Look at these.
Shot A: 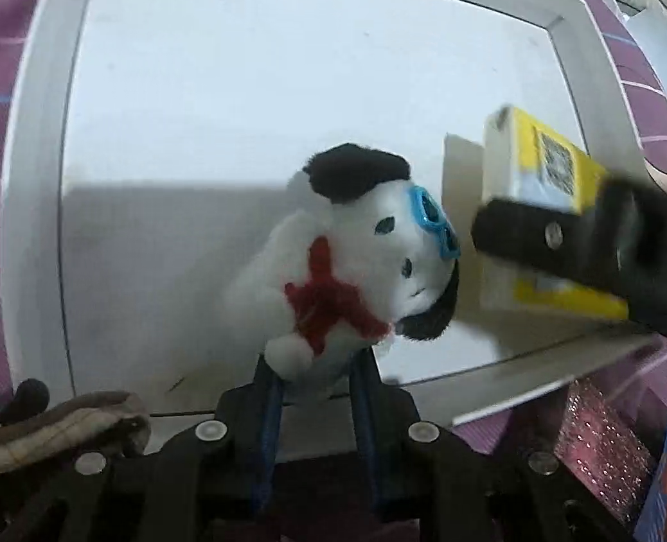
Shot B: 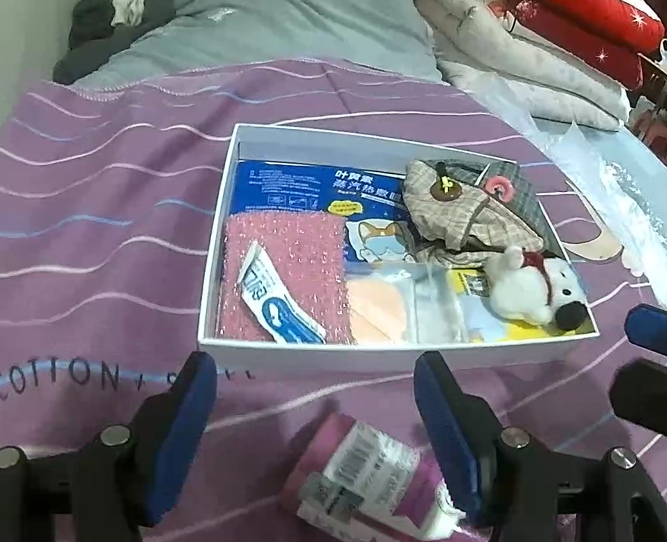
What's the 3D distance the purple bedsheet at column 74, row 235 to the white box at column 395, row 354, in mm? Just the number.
211
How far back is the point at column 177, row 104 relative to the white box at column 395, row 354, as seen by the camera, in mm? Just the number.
110
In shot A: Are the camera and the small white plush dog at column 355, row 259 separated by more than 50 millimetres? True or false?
true
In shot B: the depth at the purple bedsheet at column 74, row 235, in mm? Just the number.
214
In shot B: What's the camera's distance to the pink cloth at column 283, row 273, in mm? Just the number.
233
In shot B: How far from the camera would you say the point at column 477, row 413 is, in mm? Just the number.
86
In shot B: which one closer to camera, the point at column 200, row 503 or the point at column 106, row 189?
point at column 200, row 503
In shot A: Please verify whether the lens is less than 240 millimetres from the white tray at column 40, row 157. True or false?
true
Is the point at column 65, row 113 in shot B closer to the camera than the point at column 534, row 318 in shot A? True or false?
false
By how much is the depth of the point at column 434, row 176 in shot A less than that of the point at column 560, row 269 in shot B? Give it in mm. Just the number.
91
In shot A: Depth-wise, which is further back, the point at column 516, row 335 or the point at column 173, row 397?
point at column 516, row 335
